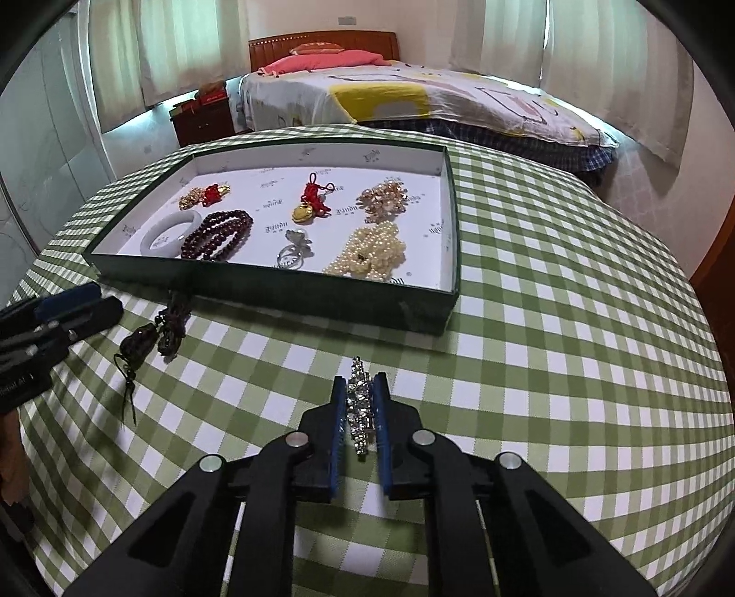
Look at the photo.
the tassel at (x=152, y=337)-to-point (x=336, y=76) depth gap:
16 inches
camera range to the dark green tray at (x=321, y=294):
6 inches
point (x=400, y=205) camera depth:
9 inches
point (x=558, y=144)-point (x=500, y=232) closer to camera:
Point (x=500, y=232)
